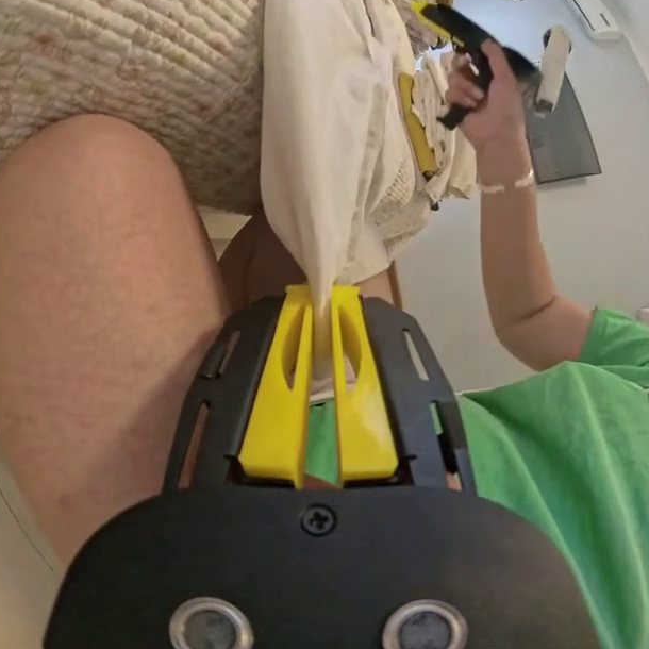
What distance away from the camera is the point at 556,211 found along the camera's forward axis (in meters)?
1.736

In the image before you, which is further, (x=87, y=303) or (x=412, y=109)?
(x=412, y=109)

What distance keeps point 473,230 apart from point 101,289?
234.8cm

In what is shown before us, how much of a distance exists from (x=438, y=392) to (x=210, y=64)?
192 millimetres

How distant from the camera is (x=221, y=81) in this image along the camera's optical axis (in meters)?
0.135

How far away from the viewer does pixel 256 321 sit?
10.0cm

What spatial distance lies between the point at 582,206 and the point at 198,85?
258.7cm

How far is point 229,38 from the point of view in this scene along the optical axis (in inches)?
4.48

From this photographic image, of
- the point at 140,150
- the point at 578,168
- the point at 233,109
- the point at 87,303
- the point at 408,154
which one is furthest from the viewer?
the point at 578,168

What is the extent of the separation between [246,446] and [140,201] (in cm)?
10.5

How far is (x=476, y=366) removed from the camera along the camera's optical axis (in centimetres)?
218.8

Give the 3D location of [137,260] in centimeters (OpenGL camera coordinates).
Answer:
(-7.0, 2.2, -9.9)

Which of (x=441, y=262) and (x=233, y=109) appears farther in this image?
(x=441, y=262)

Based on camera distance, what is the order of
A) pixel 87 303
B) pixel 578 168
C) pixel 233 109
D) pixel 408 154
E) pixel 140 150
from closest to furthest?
pixel 87 303
pixel 140 150
pixel 233 109
pixel 408 154
pixel 578 168

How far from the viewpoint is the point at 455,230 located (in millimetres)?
2088

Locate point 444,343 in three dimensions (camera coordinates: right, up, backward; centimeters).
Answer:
(95.2, -16.4, -229.6)

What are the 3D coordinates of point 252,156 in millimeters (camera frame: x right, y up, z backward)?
(-61, 137, -219)

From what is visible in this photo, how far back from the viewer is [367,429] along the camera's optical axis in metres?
0.072

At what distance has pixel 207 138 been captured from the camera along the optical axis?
0.594ft

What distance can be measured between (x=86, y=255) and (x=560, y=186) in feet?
8.642

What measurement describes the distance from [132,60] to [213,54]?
47 millimetres

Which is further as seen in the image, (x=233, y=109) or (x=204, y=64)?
(x=233, y=109)

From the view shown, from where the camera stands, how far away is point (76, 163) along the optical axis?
8.4cm
